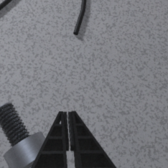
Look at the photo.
Question: how far away is the bolt at (15, 134) from the camera in this shot
Reply in plain English.
Answer: The bolt at (15, 134) sits about 8 inches away.

Question: Please determine how far apart the bolt at (15, 134) and pixel (72, 26) are. Reply in plain English.
Answer: They're about 6 inches apart.

Question: nearer the camera? pixel (133, 147) or pixel (147, 36)
Reply in plain English.
Answer: It looks like pixel (133, 147) is nearer.

Question: How far into the scene is pixel (72, 26), counting from the camera? Reply in plain English.
Answer: Roughly 11 inches from the viewpoint.

Question: Distance of pixel (23, 78) from the lens? Reply in plain English.
Answer: Roughly 10 inches from the viewpoint.

Question: Please give distance of pixel (147, 36) from pixel (130, 144). Reply in plain English.
Answer: Looks like 5 inches.

Question: So is pixel (130, 144) further from the camera than 6 inches, would you say?
Answer: yep

Question: Is pixel (101, 64) at less than 20 inches from the camera?
Answer: yep

